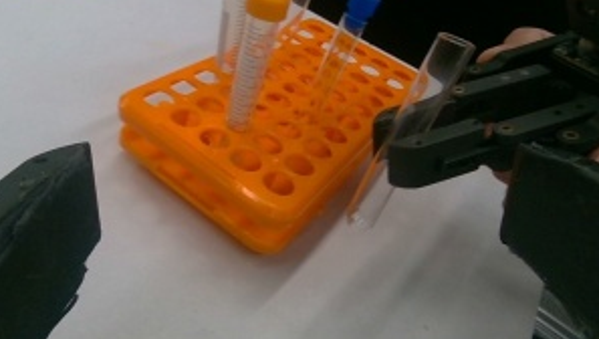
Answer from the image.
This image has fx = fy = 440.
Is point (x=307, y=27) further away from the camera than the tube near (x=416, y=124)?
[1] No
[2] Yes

2

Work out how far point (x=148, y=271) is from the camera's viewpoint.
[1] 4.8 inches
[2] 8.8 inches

2

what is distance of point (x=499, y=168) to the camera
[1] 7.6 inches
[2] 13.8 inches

1

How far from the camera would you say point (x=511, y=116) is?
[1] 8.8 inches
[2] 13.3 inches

1

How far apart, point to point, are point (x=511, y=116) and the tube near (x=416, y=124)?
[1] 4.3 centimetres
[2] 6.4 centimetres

2

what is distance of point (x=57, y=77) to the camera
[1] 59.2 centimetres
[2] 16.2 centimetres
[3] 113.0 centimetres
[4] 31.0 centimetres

4

